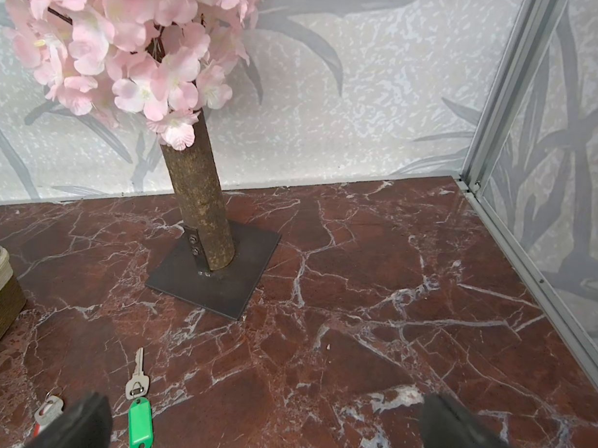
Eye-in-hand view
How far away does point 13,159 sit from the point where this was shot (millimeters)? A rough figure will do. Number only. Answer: 525
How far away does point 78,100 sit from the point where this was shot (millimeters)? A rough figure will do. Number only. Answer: 245
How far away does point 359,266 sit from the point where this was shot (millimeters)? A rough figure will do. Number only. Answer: 449
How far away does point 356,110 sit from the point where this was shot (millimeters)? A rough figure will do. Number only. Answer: 535
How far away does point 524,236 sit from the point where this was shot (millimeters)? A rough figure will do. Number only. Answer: 534
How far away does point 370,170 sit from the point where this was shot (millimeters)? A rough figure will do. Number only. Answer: 609
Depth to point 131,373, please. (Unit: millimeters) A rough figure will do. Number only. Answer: 344
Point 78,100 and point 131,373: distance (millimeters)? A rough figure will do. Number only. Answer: 265
